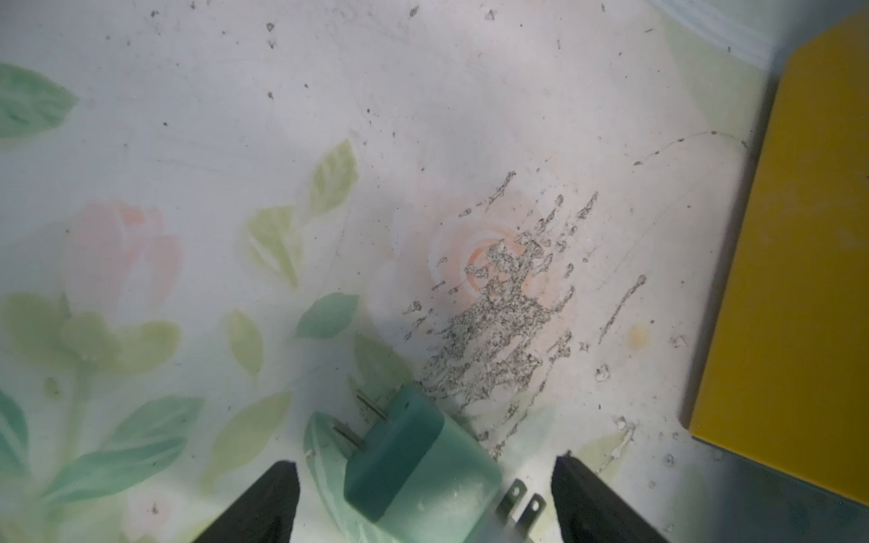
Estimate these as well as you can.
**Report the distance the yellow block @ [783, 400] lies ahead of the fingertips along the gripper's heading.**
2.9 centimeters

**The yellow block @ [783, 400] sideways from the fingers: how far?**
14.7 centimeters right

